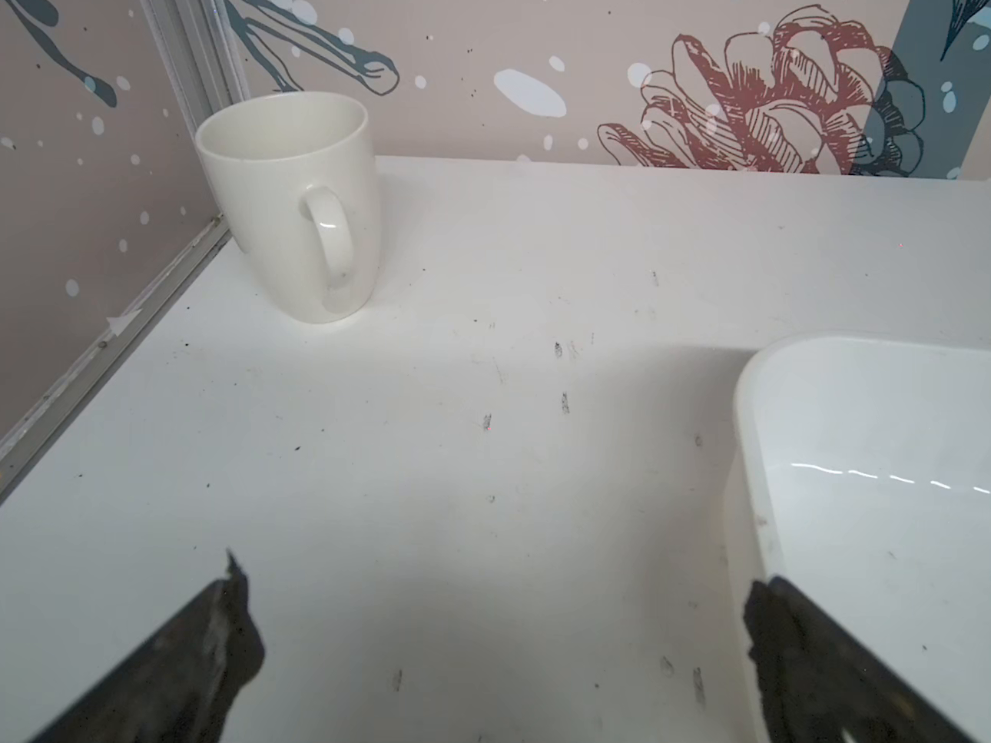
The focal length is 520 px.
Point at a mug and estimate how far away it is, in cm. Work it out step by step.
Location: (294, 238)
Opposite edges: (227, 218), (380, 196)
Size in the image = sqrt((380 - 227)^2 + (218 - 196)^2) = 155 px
True size: about 7.4 cm
Depth = focal length * true size / size in the image = 520 * 7.4 / 155 = 24.8 cm
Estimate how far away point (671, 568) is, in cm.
19.7
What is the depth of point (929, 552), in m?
0.199
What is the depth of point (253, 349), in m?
0.287
